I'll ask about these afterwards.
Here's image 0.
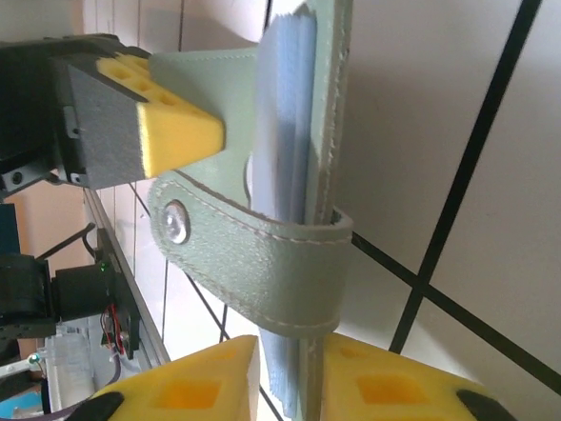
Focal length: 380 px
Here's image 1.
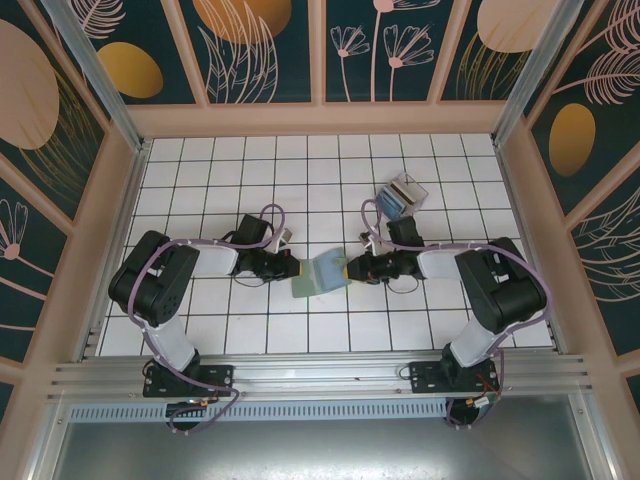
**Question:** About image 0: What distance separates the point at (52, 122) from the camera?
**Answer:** Approximately 175 mm

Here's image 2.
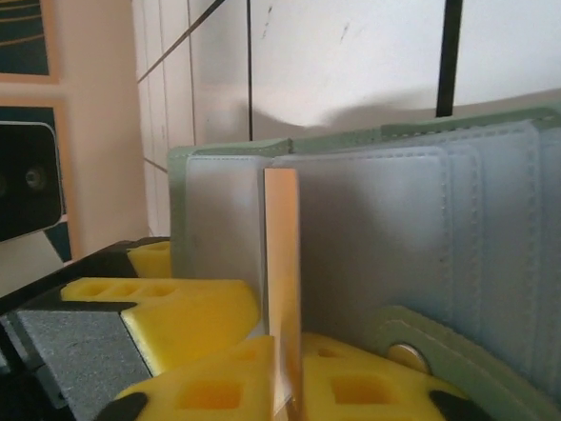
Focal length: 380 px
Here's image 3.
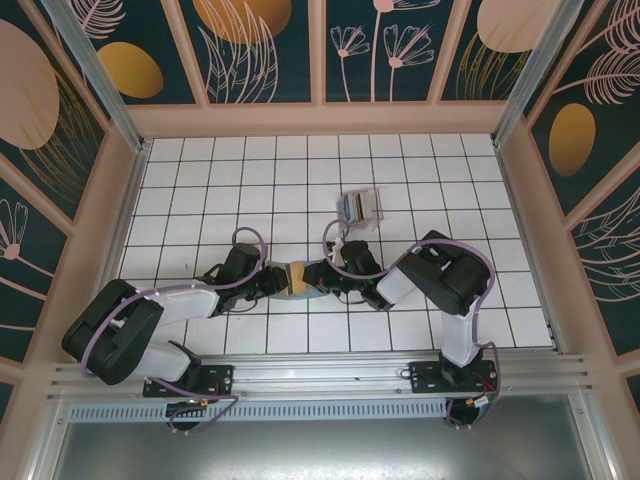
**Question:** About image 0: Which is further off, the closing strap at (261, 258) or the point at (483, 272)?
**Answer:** The point at (483, 272)

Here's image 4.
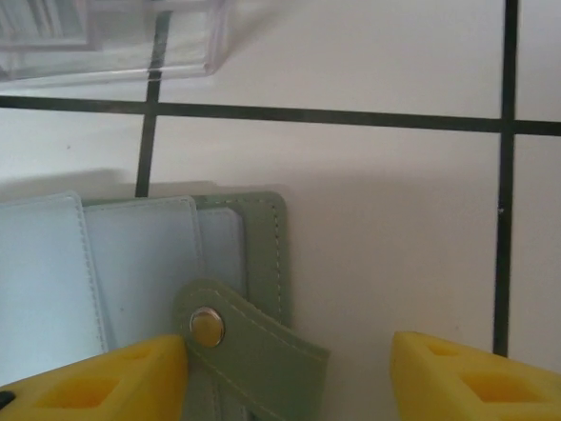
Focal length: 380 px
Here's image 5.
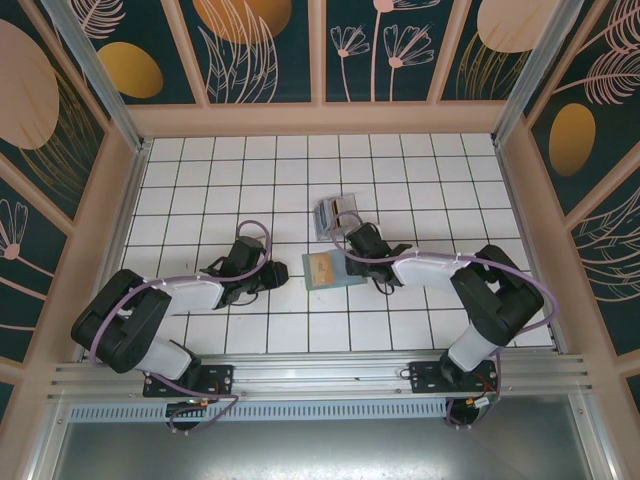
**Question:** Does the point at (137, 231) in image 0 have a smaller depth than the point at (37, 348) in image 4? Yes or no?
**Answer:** No

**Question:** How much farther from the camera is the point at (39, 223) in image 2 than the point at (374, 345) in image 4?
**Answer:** 53 mm

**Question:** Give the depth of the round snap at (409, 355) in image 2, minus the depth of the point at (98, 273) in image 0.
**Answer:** -371 mm

